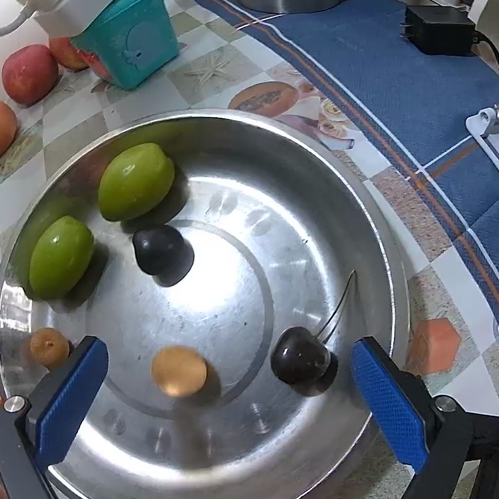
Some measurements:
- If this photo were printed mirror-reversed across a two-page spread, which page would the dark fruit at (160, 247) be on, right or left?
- right
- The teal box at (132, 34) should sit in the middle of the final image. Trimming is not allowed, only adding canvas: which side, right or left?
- left
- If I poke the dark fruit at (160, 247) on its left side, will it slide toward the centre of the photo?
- yes
